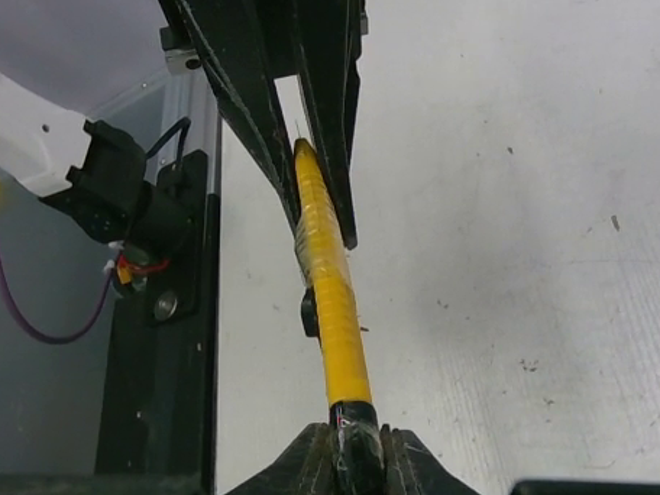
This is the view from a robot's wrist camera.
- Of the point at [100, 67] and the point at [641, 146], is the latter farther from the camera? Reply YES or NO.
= NO
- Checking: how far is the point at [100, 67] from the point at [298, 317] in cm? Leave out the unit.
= 50.7
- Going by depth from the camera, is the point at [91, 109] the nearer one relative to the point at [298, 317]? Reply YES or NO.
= NO
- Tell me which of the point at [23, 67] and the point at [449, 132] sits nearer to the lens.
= point at [449, 132]
